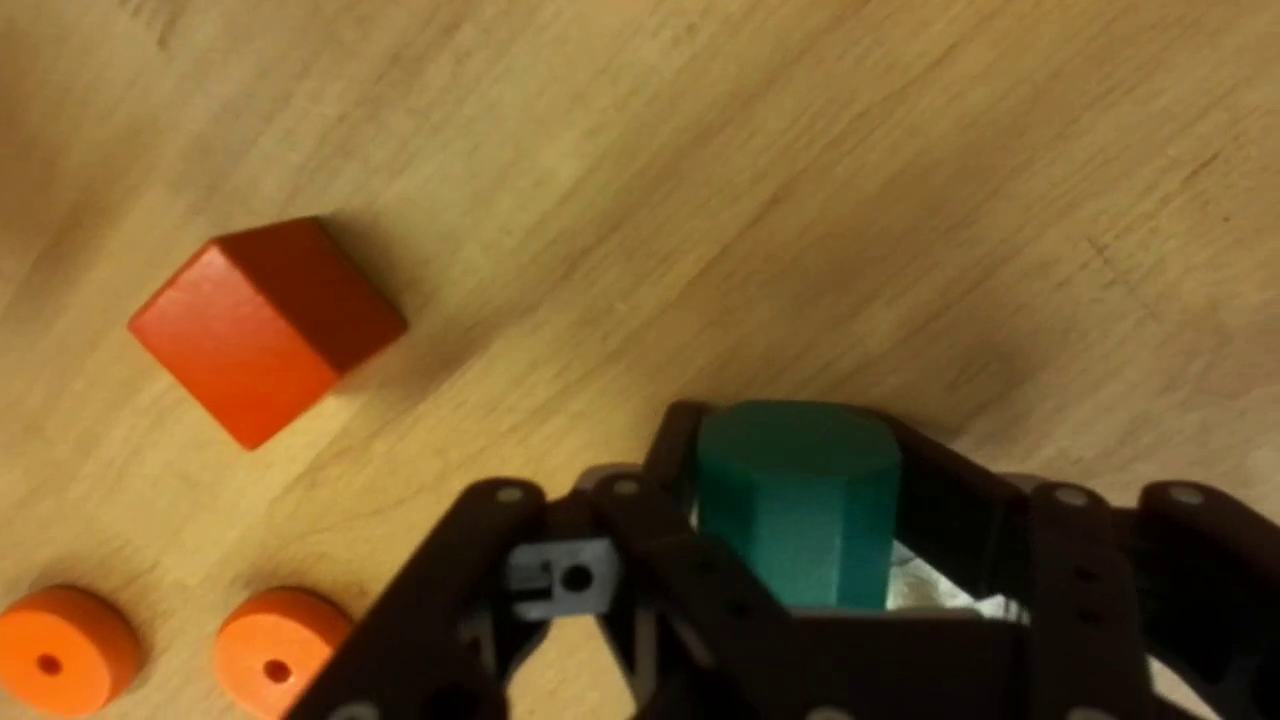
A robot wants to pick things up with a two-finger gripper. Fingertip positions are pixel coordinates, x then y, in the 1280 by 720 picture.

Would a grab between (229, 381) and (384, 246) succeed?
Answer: Yes

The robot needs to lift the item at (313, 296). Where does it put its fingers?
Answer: [[228, 219], [385, 398]]

